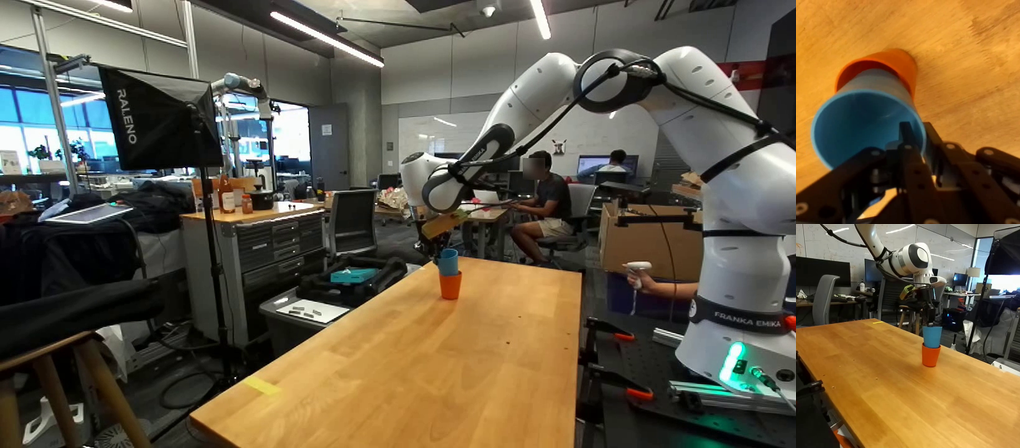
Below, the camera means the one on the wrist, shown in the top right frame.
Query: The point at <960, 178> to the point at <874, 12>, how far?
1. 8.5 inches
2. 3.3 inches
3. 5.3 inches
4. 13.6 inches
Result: 1. 8.5 inches
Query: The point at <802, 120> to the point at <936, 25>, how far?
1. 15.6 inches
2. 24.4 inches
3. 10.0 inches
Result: 3. 10.0 inches
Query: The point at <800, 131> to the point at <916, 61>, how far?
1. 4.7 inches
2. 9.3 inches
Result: 2. 9.3 inches
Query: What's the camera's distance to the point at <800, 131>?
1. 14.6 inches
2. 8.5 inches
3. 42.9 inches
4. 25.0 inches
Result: 1. 14.6 inches
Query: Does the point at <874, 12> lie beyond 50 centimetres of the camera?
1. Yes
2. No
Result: 2. No
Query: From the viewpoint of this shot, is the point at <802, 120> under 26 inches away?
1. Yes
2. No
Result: 1. Yes
